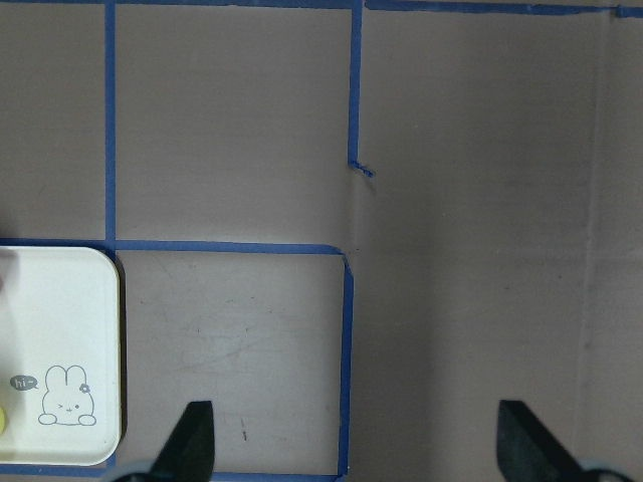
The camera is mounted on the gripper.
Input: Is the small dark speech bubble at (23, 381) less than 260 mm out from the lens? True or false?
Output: false
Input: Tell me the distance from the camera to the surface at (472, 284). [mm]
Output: 470 mm
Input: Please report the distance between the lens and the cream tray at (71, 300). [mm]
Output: 470 mm
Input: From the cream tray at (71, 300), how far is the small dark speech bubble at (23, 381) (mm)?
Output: 99 mm
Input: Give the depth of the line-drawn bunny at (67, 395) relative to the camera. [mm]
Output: 477 mm
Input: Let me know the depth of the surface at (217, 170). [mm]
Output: 463 mm
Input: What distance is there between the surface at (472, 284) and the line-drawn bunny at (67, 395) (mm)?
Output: 428 mm
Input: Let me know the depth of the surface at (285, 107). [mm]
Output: 459 mm
